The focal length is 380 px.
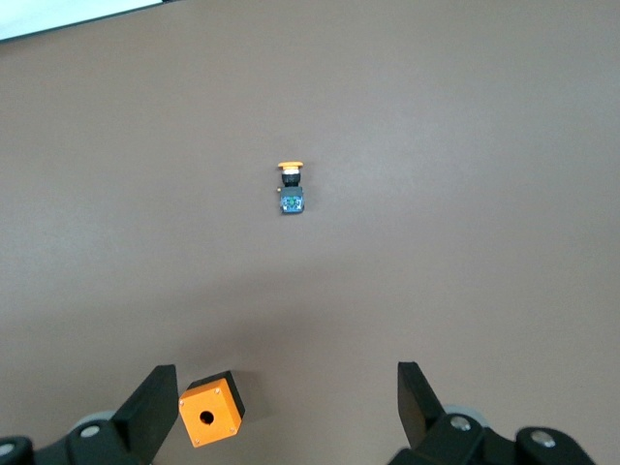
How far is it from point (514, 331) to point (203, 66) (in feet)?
2.14

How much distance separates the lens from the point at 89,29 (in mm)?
592

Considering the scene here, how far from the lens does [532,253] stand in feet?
1.93

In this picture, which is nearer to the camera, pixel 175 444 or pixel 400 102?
pixel 400 102

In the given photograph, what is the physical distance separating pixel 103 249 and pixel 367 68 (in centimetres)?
51.6

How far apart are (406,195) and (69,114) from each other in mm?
558

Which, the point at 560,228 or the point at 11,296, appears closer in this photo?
the point at 560,228

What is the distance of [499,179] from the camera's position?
584 millimetres

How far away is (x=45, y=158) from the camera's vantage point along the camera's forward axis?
0.61m

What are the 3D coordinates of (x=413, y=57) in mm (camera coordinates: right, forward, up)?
(156, 576, 273)

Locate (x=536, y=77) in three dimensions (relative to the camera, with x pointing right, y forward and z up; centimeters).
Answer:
(34.4, 57.1, 24.0)

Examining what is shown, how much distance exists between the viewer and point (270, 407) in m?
0.62

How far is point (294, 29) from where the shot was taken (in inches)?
22.84

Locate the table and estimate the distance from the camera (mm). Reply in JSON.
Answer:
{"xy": [283, 392], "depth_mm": 619}

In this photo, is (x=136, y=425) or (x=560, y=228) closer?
(x=136, y=425)

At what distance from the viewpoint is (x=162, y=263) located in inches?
24.09

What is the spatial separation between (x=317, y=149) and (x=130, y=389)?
19.97 inches

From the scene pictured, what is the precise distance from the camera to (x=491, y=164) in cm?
58.3

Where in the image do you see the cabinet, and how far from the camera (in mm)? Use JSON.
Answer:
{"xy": [210, 417], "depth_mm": 568}
